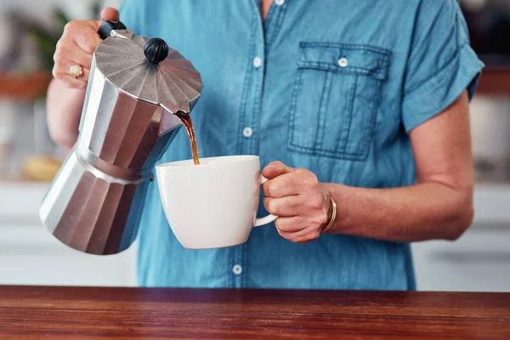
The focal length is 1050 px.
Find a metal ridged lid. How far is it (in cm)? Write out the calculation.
Location: (149, 74)
Edges: (96, 48), (199, 96)
Size in pixels = sqrt((199 - 96)^2 + (96 - 48)^2) = 114 px
Actual size ≈ 10.3 cm
Depth = focal length * actual size / size in pixels = 1050 * 10.3 / 114 = 94.9 cm
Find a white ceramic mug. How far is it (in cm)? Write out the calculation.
Location: (212, 200)
Edges: (161, 199), (276, 217)
Size in pixels = sqrt((276 - 161)^2 + (217 - 199)^2) = 116 px
Actual size ≈ 10.5 cm
Depth = focal length * actual size / size in pixels = 1050 * 10.5 / 116 = 95.0 cm
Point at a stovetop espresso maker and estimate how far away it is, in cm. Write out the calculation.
Location: (119, 140)
Edges: (78, 249), (156, 38)
Size in pixels = sqrt((156 - 78)^2 + (249 - 38)^2) = 225 px
Actual size ≈ 21.0 cm
Depth = focal length * actual size / size in pixels = 1050 * 21.0 / 225 = 98.0 cm
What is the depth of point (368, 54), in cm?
115.8
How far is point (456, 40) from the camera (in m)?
1.168
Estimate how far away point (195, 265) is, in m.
1.202
